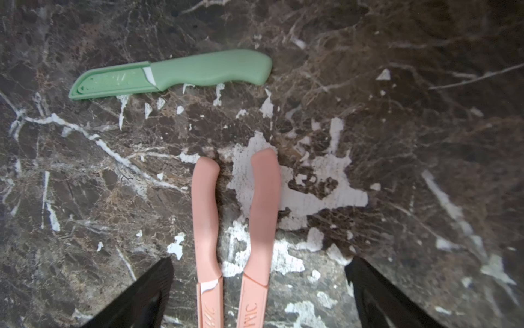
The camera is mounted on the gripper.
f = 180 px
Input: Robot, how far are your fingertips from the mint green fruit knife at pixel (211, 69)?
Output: around 117mm
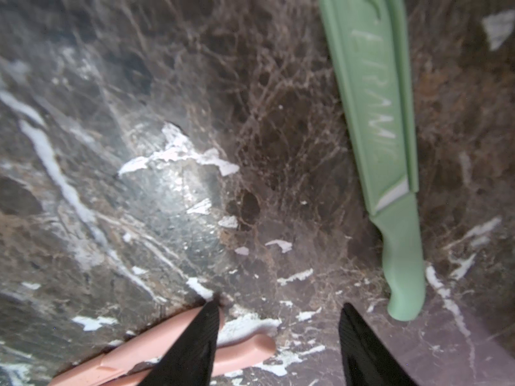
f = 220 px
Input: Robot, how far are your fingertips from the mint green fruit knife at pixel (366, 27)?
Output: around 103mm
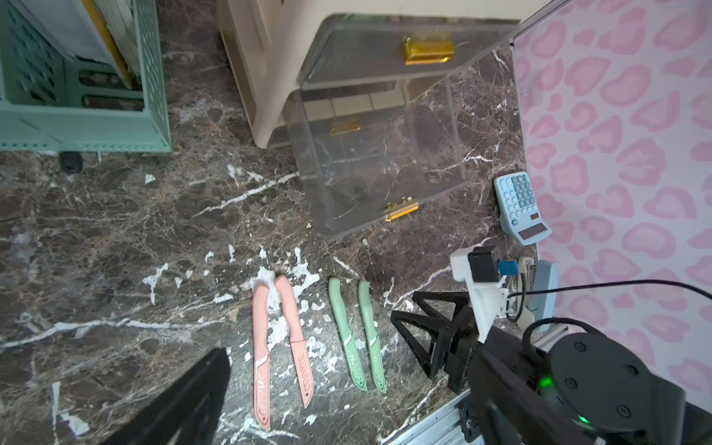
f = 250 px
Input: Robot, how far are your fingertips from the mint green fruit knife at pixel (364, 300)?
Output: around 293mm
